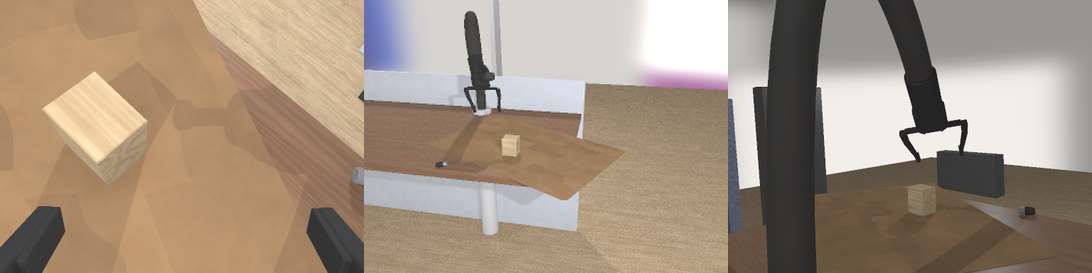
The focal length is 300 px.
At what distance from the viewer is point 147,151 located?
0.832ft

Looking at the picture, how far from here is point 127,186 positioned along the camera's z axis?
243 mm

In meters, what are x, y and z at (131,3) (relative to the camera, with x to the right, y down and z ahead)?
(-0.051, -0.135, 0.314)

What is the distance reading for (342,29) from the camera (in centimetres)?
132.5

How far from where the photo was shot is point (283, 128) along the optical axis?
281 mm

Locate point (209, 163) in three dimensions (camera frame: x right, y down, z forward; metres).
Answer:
(0.024, 0.024, 0.258)

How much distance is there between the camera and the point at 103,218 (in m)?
0.232

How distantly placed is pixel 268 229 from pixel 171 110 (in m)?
0.132

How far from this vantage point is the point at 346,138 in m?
1.117

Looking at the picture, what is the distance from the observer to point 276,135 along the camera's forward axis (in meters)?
0.277

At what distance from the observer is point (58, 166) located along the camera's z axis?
24.3 centimetres

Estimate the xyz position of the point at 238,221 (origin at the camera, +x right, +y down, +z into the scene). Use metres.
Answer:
(0.046, 0.070, 0.242)

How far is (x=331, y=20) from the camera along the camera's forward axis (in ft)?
4.393
